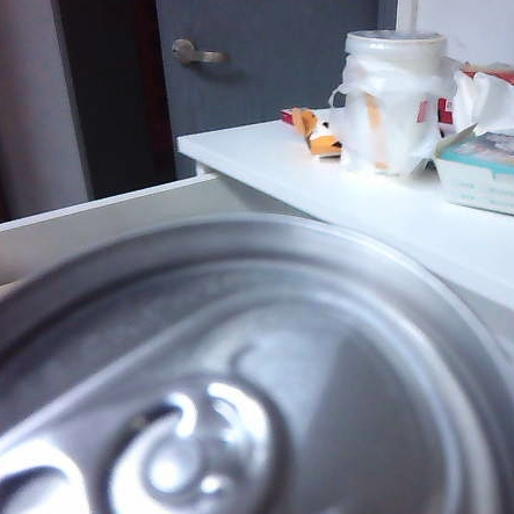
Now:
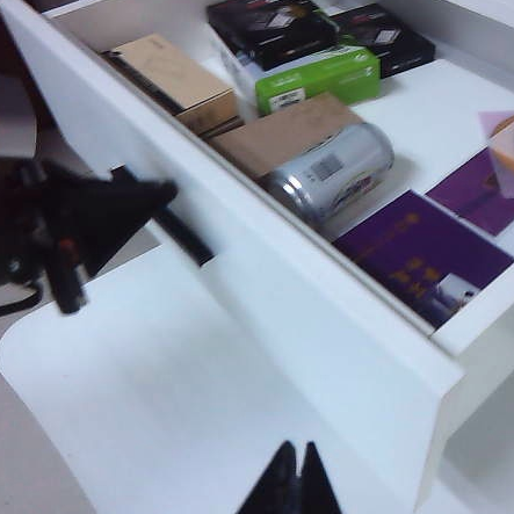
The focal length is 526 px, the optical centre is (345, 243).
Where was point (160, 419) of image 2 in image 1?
out of view
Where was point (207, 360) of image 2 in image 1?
out of view
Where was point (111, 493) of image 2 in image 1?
out of view
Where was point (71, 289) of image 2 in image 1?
out of view
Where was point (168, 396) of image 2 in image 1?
out of view
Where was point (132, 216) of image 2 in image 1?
out of view
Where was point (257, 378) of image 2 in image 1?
out of view
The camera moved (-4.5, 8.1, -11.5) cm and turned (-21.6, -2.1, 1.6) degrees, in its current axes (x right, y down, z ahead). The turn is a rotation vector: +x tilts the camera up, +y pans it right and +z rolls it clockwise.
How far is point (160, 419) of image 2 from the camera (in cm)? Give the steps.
Match in image 1: out of view, so can't triangulate
Estimated depth ≈ 54.7 cm
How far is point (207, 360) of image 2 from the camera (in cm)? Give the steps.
Match in image 1: out of view, so can't triangulate
Estimated depth ≈ 59.4 cm
